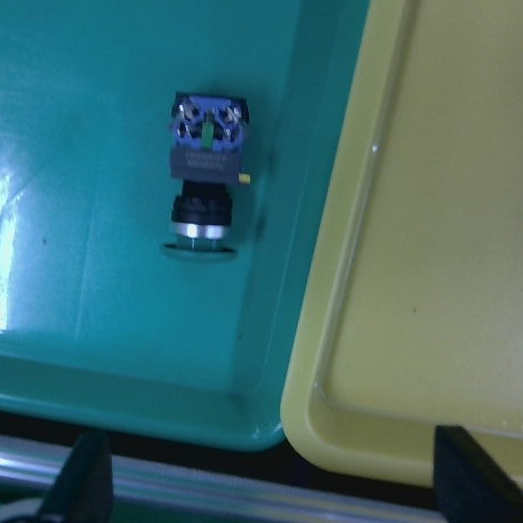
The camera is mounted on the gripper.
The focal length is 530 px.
(1) Suppose a toy car drives from the green tray located at (38, 300) straight to the photo's left side. Does it have to cross the middle of the photo?
Solution: No.
(2) Suppose the image is mirrored so that its top and bottom trade places. Is the yellow tray located at (447, 314) then on the left or right side?
Solution: Right.
